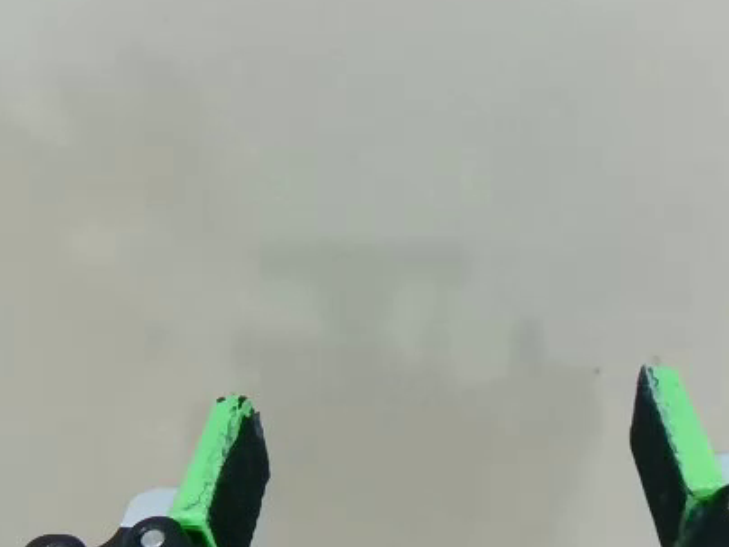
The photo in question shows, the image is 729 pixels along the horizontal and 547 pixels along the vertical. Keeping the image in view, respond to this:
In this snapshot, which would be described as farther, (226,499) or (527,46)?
(527,46)

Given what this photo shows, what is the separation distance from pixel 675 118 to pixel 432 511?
0.651ft

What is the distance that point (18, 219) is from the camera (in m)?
0.261

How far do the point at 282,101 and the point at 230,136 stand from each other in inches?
1.02

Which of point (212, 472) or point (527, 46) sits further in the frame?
point (527, 46)

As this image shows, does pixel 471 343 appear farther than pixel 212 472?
Yes

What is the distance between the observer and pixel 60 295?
258 mm

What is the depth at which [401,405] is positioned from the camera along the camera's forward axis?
10.01 inches

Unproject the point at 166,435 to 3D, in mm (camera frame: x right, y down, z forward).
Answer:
(-79, 66, 252)

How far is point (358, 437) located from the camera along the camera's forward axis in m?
0.253

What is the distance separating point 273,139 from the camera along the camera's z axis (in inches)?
10.38

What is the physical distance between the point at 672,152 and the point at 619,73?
0.042 meters

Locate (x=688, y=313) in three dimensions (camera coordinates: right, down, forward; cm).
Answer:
(13.8, 1.8, 25.8)

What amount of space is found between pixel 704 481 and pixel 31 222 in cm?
26.6

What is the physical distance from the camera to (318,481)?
251mm

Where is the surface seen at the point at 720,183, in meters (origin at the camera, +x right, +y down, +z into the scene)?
(0.159, -0.039, 0.263)

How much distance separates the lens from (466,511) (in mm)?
251

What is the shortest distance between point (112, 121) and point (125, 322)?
8.6 centimetres

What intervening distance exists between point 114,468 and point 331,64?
0.628 feet

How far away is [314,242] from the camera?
0.260 meters

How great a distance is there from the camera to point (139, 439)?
0.252 metres
